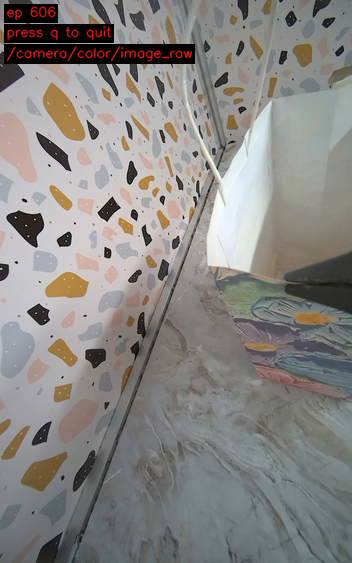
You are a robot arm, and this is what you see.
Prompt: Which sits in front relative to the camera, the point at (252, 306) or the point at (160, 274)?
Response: point at (252, 306)

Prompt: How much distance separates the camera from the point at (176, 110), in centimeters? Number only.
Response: 55.3

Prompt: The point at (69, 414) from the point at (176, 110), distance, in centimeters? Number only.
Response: 74.8

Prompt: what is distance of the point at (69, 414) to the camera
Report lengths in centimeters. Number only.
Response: 29.3

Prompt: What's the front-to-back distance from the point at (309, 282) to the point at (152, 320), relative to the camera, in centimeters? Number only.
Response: 36.6

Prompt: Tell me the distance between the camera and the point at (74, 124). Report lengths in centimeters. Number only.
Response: 30.0

